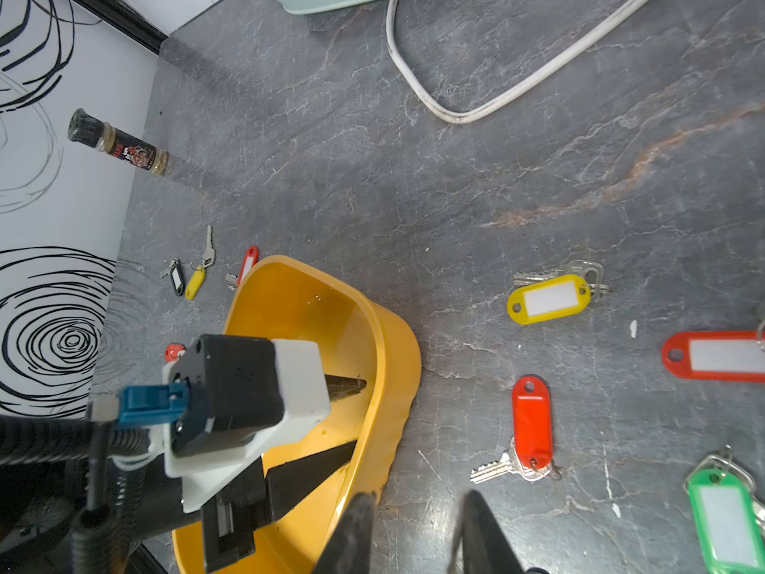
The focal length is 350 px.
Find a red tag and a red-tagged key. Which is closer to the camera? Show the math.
Red tag: at (705, 356), depth ≈ 17.1 cm
Red-tagged key: at (532, 397), depth ≈ 21.1 cm
Depths: 17.1 < 21.1
Closer to the camera: red tag
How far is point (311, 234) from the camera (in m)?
0.34
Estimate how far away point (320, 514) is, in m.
0.29
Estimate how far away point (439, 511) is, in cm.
23.5
